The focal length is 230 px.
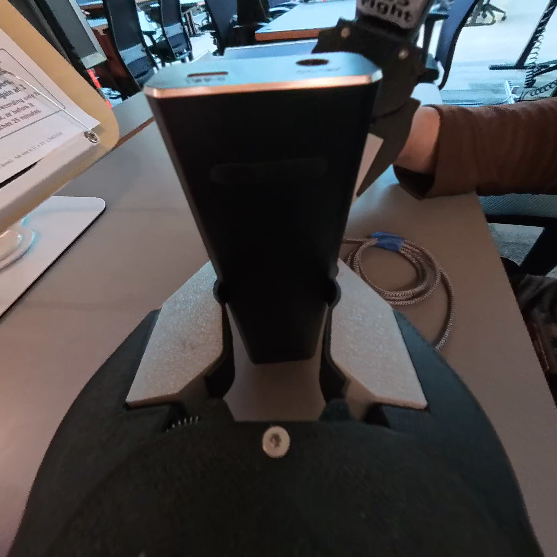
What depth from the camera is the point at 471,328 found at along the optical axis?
0.595 ft

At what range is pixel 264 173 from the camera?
2.41 inches

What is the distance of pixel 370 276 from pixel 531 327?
0.214 meters

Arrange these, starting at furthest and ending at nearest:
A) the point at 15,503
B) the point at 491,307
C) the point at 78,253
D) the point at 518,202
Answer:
the point at 518,202
the point at 78,253
the point at 491,307
the point at 15,503

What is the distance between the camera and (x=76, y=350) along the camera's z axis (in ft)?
0.653

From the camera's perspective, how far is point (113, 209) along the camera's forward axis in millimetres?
319

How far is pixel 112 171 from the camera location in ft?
1.267

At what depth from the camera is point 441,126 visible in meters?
0.244

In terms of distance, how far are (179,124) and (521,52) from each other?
16.219 ft

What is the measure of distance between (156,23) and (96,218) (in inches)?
173.33

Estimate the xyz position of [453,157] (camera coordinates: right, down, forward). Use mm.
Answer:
(188, -130, 252)

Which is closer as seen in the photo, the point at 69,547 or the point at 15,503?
the point at 69,547

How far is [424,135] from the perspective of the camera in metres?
0.246

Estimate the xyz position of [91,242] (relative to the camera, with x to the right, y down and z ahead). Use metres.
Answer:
(-0.226, -0.043, 0.282)

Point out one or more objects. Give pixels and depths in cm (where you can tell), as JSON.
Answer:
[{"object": "cable coil", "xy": [407, 271]}, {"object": "document stand", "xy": [64, 169], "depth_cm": 22.0}, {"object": "grey table", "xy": [135, 241], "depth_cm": 27.7}, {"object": "brown sleeve", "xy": [482, 144], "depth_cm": 24.7}, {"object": "black USB hub", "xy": [265, 195], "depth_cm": 6.7}]

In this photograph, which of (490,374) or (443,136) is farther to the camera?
(443,136)

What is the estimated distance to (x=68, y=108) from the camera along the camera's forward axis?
0.802 feet

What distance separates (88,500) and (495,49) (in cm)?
515.9
